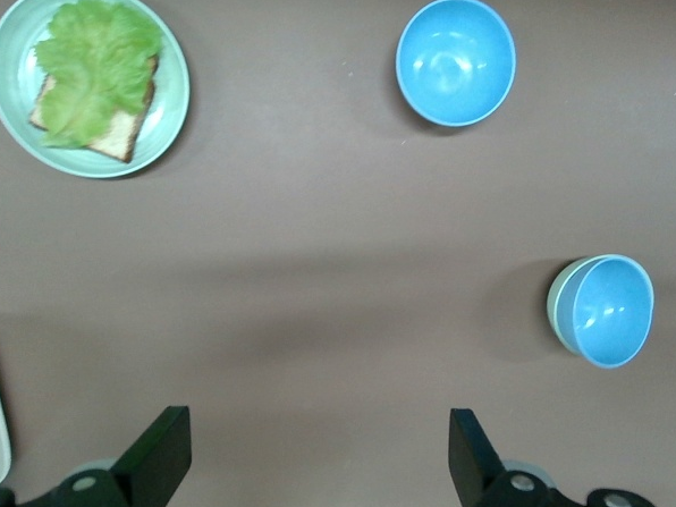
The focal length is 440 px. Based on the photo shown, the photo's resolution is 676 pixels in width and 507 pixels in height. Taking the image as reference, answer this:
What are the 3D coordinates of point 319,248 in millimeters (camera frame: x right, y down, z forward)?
(-23, -6, 541)

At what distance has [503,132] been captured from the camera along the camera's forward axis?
0.54 meters

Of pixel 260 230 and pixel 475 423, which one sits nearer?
pixel 475 423

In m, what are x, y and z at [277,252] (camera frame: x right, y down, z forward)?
(-0.073, -0.001, 0.538)

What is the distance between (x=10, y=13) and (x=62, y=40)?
0.06m

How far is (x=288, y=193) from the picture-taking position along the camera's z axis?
52.8 centimetres

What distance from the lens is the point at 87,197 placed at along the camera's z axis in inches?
20.16

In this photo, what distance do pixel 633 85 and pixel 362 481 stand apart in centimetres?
63.1

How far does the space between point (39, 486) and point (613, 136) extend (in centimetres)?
86.1

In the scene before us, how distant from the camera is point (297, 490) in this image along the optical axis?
23.69 inches

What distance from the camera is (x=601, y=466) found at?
638mm

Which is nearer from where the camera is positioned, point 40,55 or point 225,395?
point 40,55

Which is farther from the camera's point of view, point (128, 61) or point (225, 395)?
point (225, 395)

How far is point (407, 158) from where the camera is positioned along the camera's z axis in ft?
1.75

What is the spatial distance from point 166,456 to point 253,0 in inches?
19.60

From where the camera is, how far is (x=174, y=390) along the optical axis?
1.840 ft

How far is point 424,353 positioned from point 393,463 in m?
0.17

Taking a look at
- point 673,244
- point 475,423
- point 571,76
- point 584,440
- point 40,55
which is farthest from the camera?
point 584,440

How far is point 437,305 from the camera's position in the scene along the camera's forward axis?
1.868ft

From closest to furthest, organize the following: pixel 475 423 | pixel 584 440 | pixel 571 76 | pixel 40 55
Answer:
pixel 475 423
pixel 40 55
pixel 571 76
pixel 584 440

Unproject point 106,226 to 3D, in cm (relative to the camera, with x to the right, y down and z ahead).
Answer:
(-27.2, -3.2, 51.9)

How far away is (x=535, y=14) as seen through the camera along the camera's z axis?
515 millimetres

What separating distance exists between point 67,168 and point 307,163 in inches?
10.36
